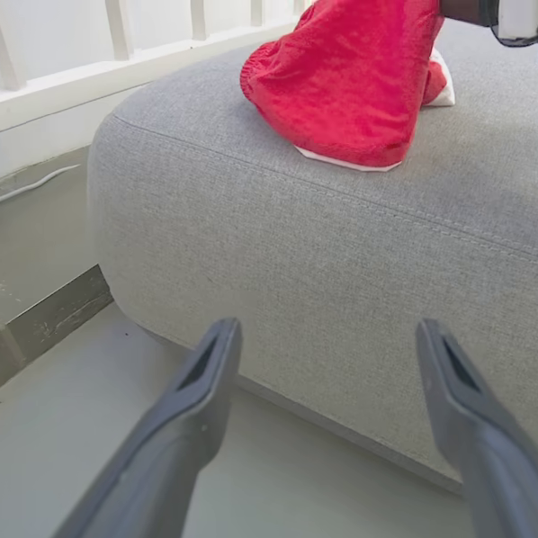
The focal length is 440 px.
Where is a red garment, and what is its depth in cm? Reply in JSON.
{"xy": [339, 83], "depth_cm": 30.4}
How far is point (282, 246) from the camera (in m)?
0.33
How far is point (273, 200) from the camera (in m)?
0.32
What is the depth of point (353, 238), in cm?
30.2
